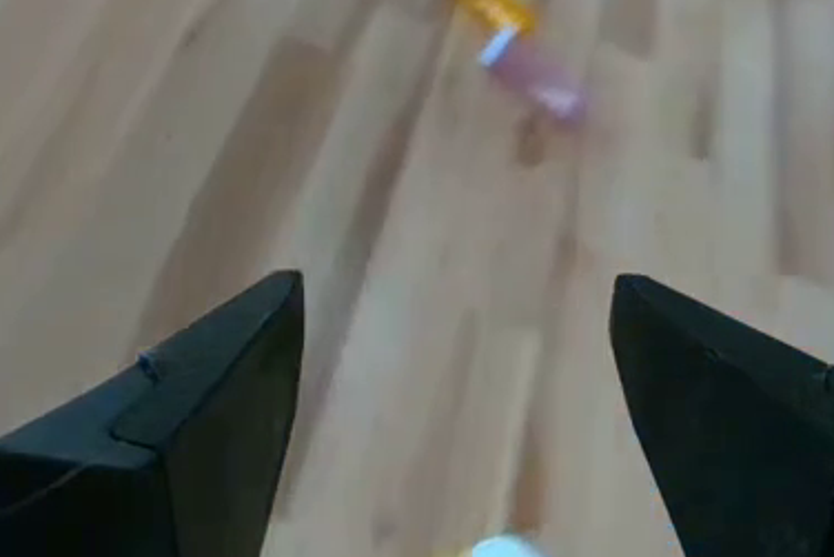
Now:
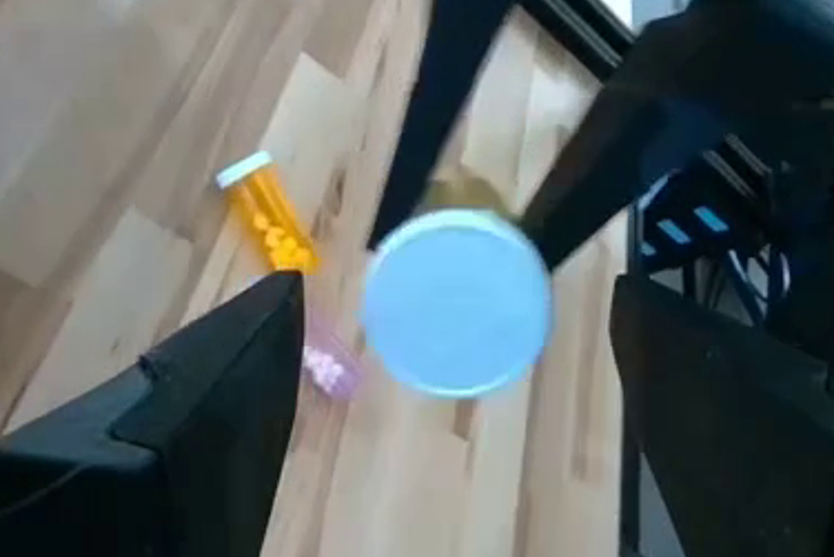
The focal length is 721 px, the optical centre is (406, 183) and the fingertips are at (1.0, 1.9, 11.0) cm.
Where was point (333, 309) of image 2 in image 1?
[560, 55]
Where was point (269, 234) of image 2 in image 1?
[490, 11]
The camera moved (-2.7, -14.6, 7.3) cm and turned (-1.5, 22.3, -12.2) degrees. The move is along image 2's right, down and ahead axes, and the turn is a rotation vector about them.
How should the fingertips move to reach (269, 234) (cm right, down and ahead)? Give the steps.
In image 1: (490, 11)
Lens distortion: small
Without the rotation = (490, 11) rotated by (1.5, -22.3, 12.2) degrees = (244, -21)
Parallax in y = -21 - 234 = -255 px
Pixels from centre = -21 - 183 = -204 px
Depth = (focal length * move down - pixels from centre * move ahead) / parallax = (721 * (-14.6) - (-204) * 7.3) / (-255) = (-10526.6 - (-1489.2)) / (-255) = -9037.4 / (-255) = 35.4 cm
Right of the camera = (x - centre x) * depth / focal length = (269 - 406) * 35.4 / 721 = -6.7 cm
Down from the camera = (y - centre y) * depth / focal length = (234 - 183) * 35.4 / 721 = 2.5 cm
From the fingertips = (right, down, depth) - fingertips = (-6.7, 2.5, 35.4) - (1.0, 1.9, 11.0) = (-7.7, 0.6, 24.4) cm
Between the fingers? no
